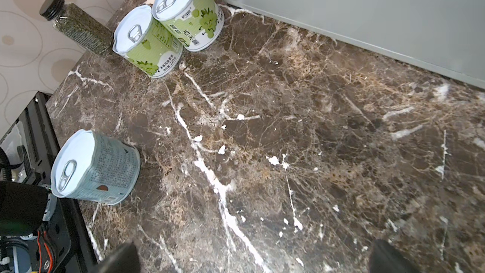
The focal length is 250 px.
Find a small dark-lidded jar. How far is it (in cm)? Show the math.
Pixel: (74, 23)
Edge pixels: (69, 37), (85, 12)
Size in the image = √((85 - 69)² + (37 - 12)²) = 30 px
True size ≈ 5.0 cm
Depth = focal length · true size / size in the image = 250 · 5.0 / 30 = 41.7 cm
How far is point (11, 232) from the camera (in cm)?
32.3
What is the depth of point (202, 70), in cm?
34.1
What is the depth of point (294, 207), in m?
0.217
